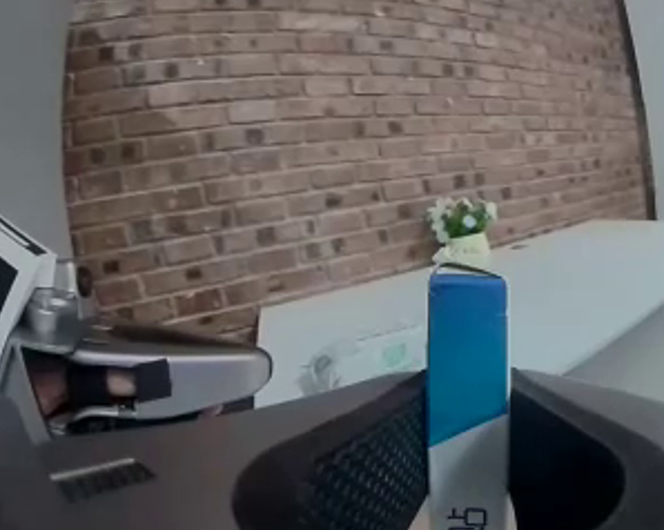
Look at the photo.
Query: Looking at this photo, what's the depth of the carton (meters)? If it isn't there, say "null".
Result: 0.099 m
